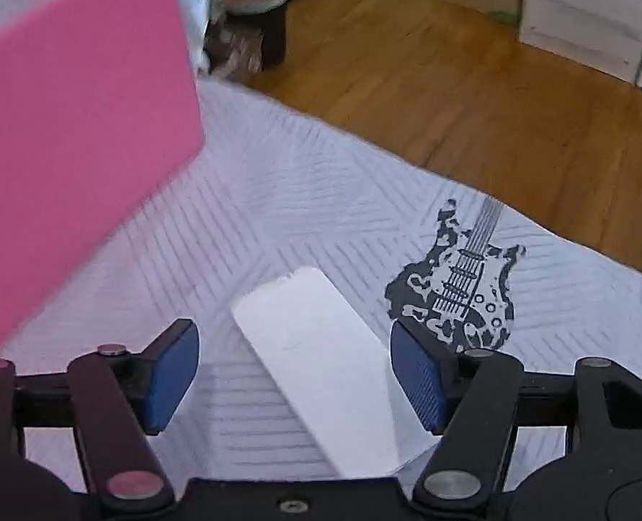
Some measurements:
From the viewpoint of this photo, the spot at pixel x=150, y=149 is 22.2cm away.
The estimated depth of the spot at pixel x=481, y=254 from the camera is 22.5cm.
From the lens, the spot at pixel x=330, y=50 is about 170.6cm away.
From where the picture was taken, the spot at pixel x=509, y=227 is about 23.3cm away.
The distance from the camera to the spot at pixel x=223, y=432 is 18.1cm.
